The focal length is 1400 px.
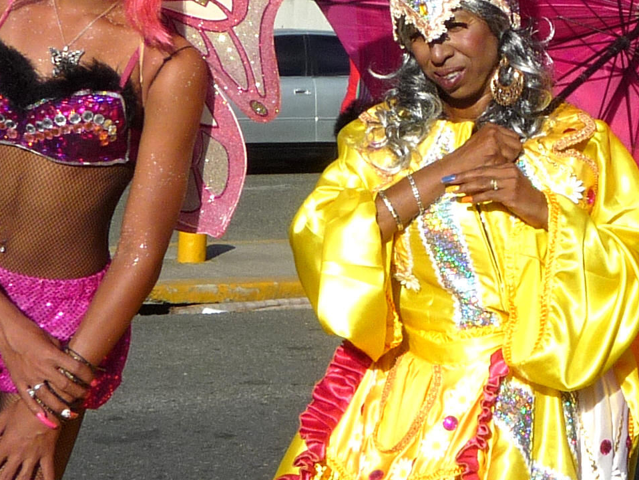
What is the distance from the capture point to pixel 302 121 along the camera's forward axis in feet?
53.0

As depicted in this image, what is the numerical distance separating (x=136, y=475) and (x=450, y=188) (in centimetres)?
304

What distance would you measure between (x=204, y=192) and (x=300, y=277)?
38cm

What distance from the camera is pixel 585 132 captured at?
2.95 meters

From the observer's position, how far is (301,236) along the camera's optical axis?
2.90m

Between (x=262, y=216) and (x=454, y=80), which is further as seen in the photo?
(x=262, y=216)

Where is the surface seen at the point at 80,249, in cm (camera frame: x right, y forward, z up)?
(-48, 289, -2)

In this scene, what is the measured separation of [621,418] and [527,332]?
16.1 inches

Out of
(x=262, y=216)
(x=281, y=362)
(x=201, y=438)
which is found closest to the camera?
(x=201, y=438)

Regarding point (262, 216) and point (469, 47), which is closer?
point (469, 47)

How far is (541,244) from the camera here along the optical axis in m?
2.84

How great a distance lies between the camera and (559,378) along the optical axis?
2.73 meters

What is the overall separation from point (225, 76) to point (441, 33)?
1.63 ft

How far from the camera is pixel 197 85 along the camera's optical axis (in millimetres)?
2843

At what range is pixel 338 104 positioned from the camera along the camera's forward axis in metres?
16.3

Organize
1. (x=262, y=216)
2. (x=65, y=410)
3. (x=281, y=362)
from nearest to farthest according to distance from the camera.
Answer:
(x=65, y=410) → (x=281, y=362) → (x=262, y=216)

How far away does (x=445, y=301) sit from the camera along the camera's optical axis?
2.91 metres

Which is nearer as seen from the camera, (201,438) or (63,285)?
(63,285)

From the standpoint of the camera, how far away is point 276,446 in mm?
5912

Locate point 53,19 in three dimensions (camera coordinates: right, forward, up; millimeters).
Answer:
(-533, 2864, 443)

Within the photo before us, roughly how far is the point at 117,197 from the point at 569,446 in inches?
41.9

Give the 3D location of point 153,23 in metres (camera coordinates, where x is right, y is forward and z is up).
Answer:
(-0.33, 2.83, 0.43)

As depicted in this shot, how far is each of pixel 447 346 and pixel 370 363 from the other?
0.63 feet
